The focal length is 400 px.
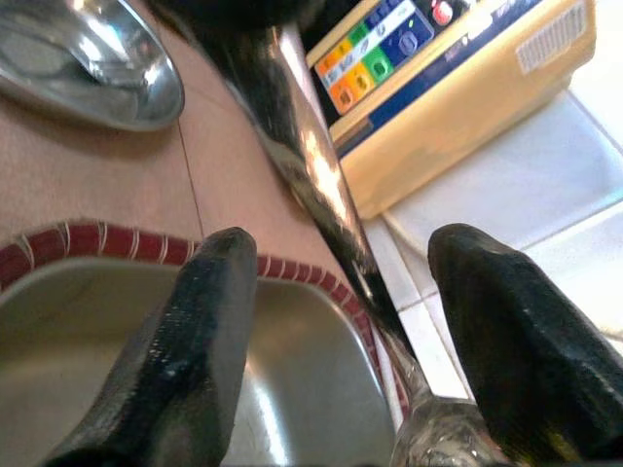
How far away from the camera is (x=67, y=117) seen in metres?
0.223

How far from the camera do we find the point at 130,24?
0.299 metres

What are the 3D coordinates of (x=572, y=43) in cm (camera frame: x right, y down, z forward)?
(20.0, -14.2, 29.6)

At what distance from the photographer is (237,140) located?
0.387 m

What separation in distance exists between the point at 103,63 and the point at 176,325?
29.1 cm

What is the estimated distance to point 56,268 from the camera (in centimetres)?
19.9

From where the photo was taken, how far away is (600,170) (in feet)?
1.226

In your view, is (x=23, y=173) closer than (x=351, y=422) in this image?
Yes

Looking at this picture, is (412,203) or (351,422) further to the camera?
(412,203)

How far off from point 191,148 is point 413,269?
278mm

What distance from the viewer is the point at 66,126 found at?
234mm

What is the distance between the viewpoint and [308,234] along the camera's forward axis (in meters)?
0.394

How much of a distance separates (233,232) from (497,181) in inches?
15.68

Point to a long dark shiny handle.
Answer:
[301, 165]

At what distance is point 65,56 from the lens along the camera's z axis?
264mm

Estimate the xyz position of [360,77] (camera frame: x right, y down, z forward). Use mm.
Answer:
(44, -133, 342)

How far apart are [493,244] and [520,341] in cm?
2.5
